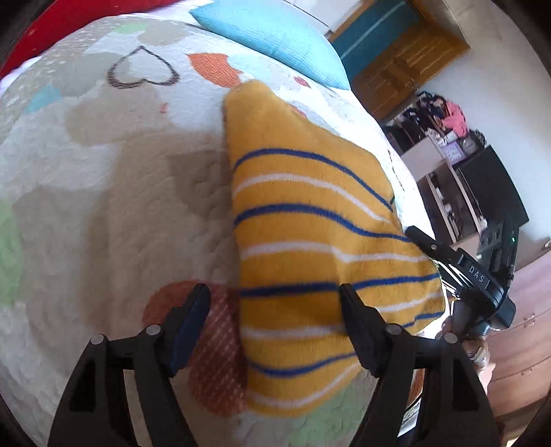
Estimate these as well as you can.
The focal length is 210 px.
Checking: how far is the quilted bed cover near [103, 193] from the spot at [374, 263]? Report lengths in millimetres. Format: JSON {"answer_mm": 187}
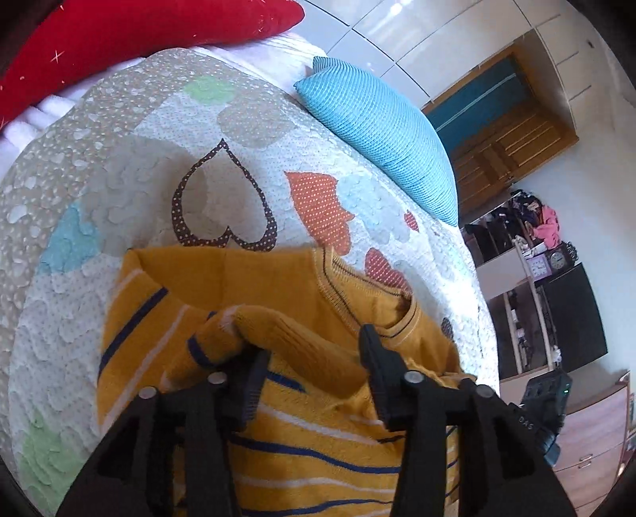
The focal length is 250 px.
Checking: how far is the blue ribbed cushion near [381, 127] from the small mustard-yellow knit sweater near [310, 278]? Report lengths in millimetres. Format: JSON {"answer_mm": 291}
